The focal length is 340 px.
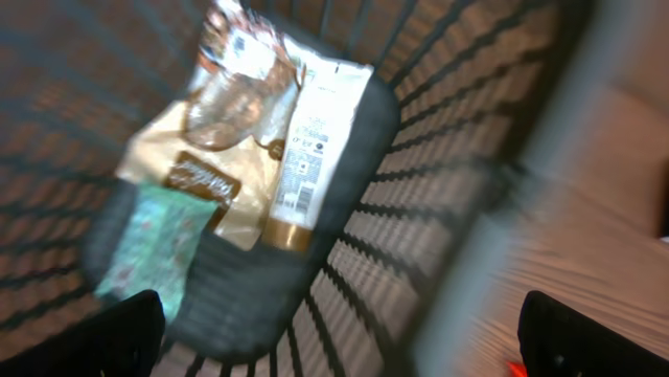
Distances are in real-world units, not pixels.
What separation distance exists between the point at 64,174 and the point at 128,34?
0.426ft

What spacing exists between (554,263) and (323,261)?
32.2 cm

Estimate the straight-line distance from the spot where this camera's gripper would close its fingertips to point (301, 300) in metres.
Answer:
0.296

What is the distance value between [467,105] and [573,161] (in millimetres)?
340

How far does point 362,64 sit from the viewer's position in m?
0.377

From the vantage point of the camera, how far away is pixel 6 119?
21.5cm

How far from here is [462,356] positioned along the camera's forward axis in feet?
1.419

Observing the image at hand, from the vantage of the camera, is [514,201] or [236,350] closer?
[514,201]

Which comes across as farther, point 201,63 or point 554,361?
point 201,63

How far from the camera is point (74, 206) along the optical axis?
31.1cm

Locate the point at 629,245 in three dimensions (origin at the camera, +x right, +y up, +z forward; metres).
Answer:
(0.413, -0.078, 0.472)

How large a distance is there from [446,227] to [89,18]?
26.6 centimetres

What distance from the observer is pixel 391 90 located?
39.1 centimetres

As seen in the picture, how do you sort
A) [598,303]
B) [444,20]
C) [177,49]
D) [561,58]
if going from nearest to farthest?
[561,58] → [444,20] → [177,49] → [598,303]

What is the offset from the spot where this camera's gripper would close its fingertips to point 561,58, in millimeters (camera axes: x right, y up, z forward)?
(115, 100, 74)

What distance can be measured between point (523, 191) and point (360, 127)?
0.890 ft

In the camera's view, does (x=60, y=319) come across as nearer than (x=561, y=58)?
No

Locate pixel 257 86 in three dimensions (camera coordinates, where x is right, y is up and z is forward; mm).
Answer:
(-86, 114, 373)

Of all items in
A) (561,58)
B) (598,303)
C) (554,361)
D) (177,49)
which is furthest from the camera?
(598,303)

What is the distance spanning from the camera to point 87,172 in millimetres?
309

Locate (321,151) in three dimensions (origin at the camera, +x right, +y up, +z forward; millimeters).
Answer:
(-16, 43, 377)

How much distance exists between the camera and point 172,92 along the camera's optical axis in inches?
13.95

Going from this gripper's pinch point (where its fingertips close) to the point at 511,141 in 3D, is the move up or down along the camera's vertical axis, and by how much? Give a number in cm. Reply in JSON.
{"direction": "up", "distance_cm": 5.8}

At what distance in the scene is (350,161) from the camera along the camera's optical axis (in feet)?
1.314

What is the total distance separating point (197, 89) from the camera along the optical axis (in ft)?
1.187

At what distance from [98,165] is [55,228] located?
0.065 meters

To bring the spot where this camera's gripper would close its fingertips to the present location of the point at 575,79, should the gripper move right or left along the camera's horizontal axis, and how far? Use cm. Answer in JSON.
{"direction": "right", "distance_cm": 11.4}
